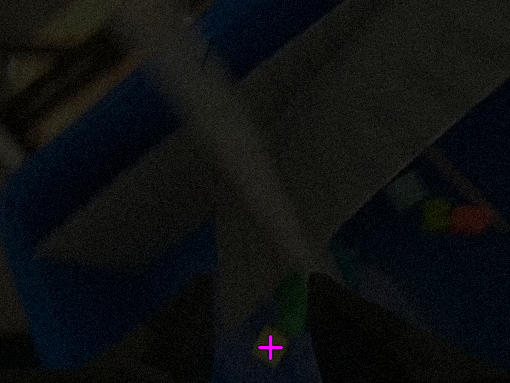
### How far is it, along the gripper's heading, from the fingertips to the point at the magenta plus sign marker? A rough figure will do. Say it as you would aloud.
twenty-eight centimetres

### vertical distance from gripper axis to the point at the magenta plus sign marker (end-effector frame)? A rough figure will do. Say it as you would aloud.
down twenty-five centimetres

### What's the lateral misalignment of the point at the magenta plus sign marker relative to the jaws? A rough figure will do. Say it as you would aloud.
right four centimetres

